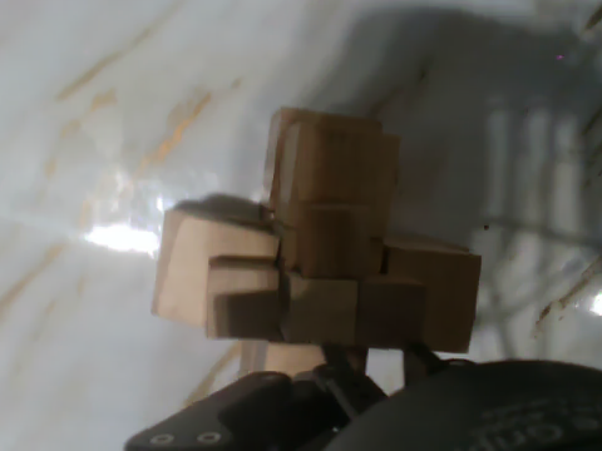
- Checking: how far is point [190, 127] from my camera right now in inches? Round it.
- 14 in
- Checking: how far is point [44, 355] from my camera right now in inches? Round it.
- 14 in
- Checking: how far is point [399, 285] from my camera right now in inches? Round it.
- 10 in
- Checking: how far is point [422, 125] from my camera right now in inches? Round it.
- 15 in
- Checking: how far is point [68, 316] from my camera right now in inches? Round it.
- 14 in
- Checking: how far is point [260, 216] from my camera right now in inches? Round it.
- 14 in
